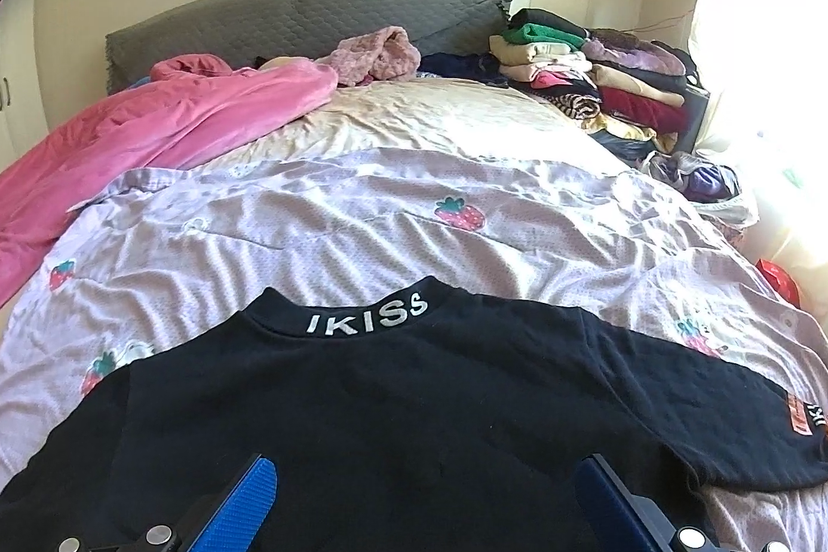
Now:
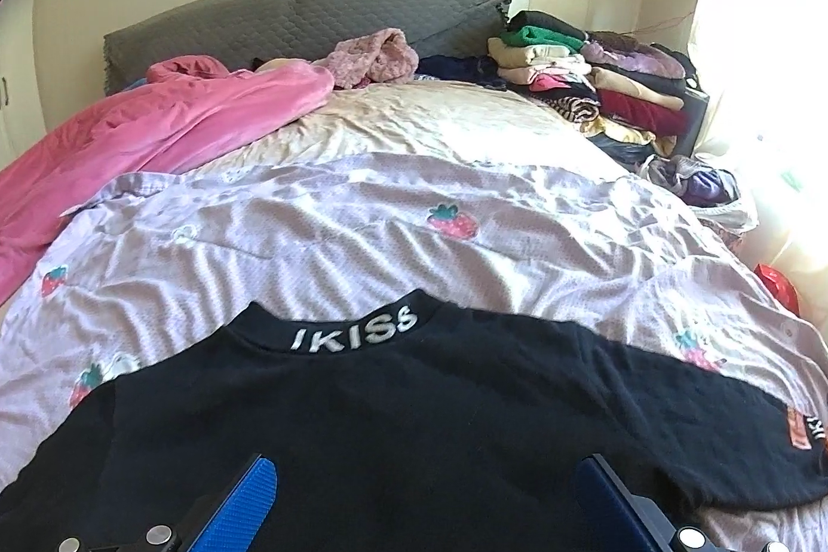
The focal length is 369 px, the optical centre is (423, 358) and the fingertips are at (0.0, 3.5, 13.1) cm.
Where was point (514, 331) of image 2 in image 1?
[522, 316]
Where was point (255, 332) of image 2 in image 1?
[270, 317]
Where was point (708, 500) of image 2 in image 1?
[712, 479]
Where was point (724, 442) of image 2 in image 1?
[726, 424]
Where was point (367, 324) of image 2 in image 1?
[380, 309]
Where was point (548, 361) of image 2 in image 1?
[554, 345]
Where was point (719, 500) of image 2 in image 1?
[723, 479]
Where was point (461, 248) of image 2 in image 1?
[468, 239]
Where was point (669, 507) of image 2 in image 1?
[673, 492]
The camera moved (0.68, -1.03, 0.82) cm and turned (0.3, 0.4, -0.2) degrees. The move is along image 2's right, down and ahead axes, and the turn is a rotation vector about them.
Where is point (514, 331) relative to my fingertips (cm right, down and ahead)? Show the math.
In image 1: (522, 316)
Lens distortion: small
With the camera's turn undone = (522, 316) rotated by (-0.3, -0.4, 0.2) degrees = (519, 318)
Disparity in y = 318 - 331 = -13 px
Pixels from centre = 318 - 358 = -40 px
Depth = (focal length · move down - pixels from centre · move ahead) / disparity = (369 · (-1.03) - (-40) · 0.82) / (-13) = (-380.07 - (-32.8)) / (-13) = -347.27 / (-13) = 26.7 cm
Right of the camera ≈ 6.8 cm
Down from the camera ≈ -2.0 cm
Offset = (right, down, depth) - fingertips = (6.8, -2.0, 26.7) - (0.0, 3.5, 13.1) = (6.8, -5.5, 13.6) cm
Between the fingers? no
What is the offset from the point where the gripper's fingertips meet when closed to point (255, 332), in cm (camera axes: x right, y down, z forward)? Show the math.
In image 1: (270, 317)
Lens distortion: small
With the camera's turn undone = (270, 317) rotated by (-0.3, -0.4, 0.2) degrees = (267, 318)
Disparity in y = 318 - 332 = -14 px
Pixels from centre = 318 - 358 = -40 px
Depth = (focal length · move down - pixels from centre · move ahead) / disparity = (369 · (-1.03) - (-40) · 0.82) / (-14) = (-380.07 - (-32.8)) / (-14) = -347.27 / (-14) = 24.8 cm
Right of the camera ≈ -12.2 cm
Down from the camera ≈ -1.9 cm
Offset = (right, down, depth) - fingertips = (-12.2, -1.9, 24.8) - (0.0, 3.5, 13.1) = (-12.2, -5.4, 11.7) cm
Between the fingers? no
